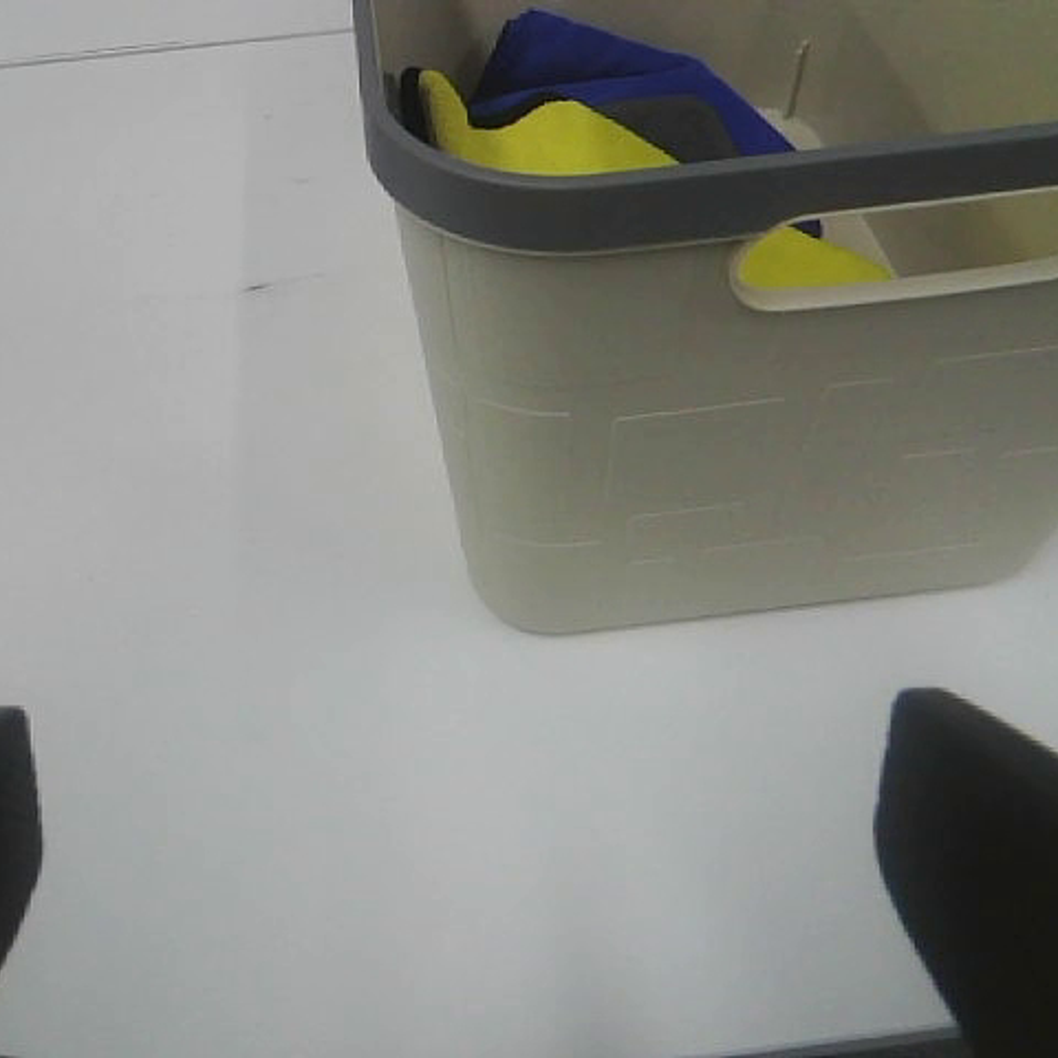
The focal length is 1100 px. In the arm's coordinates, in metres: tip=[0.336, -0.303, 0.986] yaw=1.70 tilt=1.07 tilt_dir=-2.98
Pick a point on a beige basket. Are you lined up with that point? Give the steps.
Beige basket: pixel (737, 422)
Going straight down, the gripper lands: below the picture
Gap right in the picture: about 0.078 m
Gap up in the picture: about 0.161 m
Picture right, in the arm's axes = (cos(yaw), sin(yaw)) = (cos(1.70), sin(1.70)) = (-0.129, 0.992)
Picture up, in the arm's axes = (-sin(yaw), cos(yaw)) = (-0.992, -0.129)
Move = gap right * picture right + gap up * picture up = 0.078 * (-0.129, 0.992) + 0.161 * (-0.992, -0.129) = (-0.170, 0.057) m
Goal = tip + move = (0.336, -0.303) + (-0.170, 0.057) = (0.166, -0.246) m
Length of the move = sqrt((-0.170)^2 + 0.057^2) = 0.179 m
Lined up (within 0.02 m)? 0.179 >= 0.02, so no
